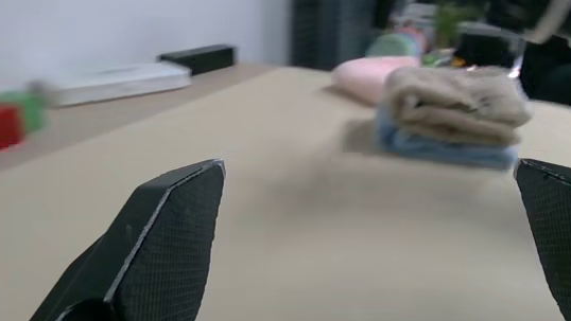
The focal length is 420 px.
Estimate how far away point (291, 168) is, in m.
0.406
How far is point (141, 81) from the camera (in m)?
0.631
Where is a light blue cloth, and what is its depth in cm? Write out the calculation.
Pixel: (402, 143)
Edge pixels: (376, 126), (508, 168)
Apparent span = √((508 − 376)² + (168 − 126)²) = 139 px
Actual span ≈ 14.7 cm
Depth = focal length × actual span ÷ apparent span = 420 × 14.7 ÷ 139 = 44.4 cm
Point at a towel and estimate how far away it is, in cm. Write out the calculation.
Pixel: (478, 106)
Edge pixels: (386, 106), (530, 106)
Apparent span = 530 − 386 = 144 px
Actual span ≈ 15.3 cm
Depth = focal length × actual span ÷ apparent span = 420 × 15.3 ÷ 144 = 44.6 cm
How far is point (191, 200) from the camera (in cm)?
8.2
